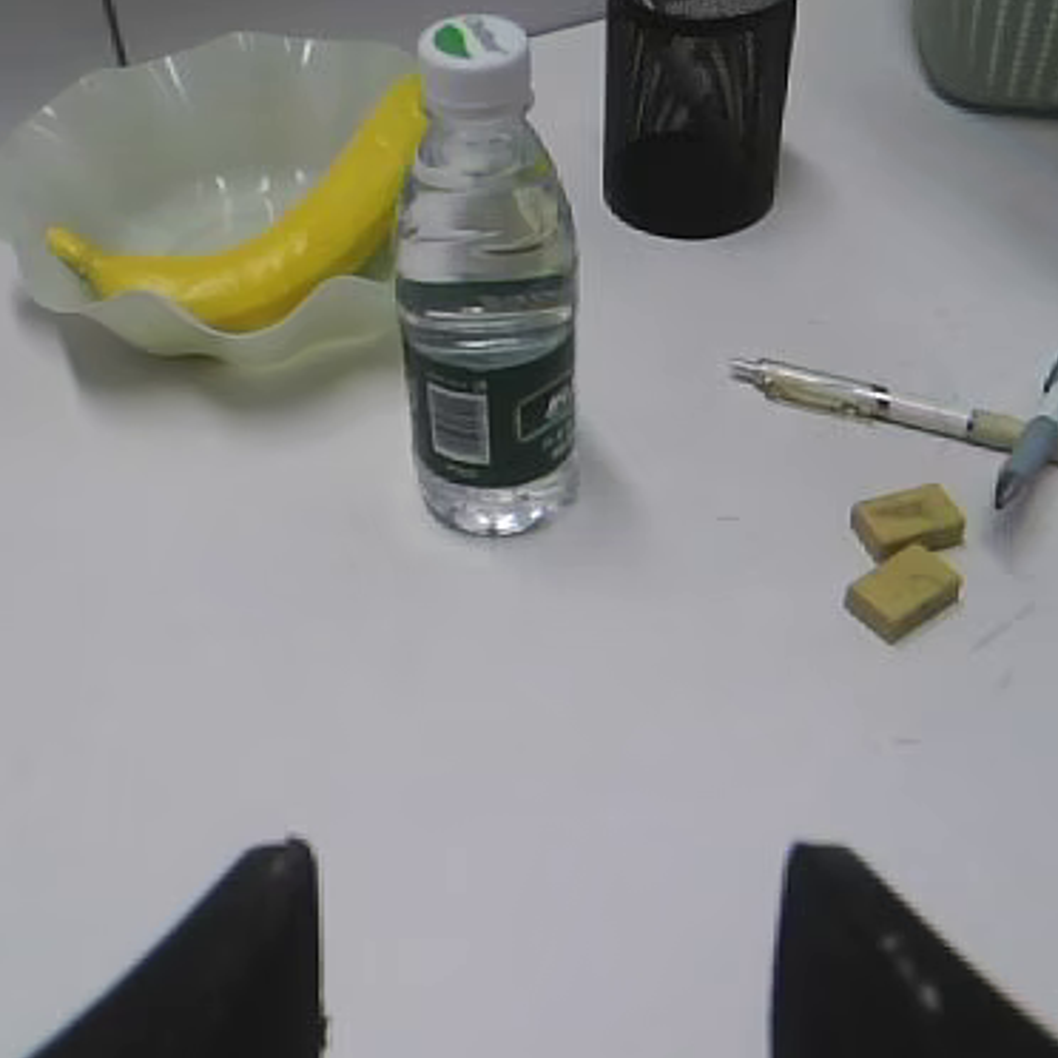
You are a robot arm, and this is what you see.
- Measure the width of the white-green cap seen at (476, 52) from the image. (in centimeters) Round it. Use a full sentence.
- The white-green cap seen at (476, 52) is roughly 3 cm across.
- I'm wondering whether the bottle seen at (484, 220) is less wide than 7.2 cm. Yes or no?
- yes
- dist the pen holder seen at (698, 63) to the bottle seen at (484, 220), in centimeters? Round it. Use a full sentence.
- The segment joining the pen holder seen at (698, 63) and the bottle seen at (484, 220) has a length of 20 cm.
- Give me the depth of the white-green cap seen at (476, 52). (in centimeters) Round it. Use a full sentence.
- The distance between the lens and the white-green cap seen at (476, 52) is 38 cm.
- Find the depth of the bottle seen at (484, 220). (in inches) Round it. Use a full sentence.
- The z-distance from the camera to the bottle seen at (484, 220) is 16 in.
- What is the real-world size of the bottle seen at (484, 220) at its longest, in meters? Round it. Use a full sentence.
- Taking its longest dimension, the bottle seen at (484, 220) measures about 0.17 m.
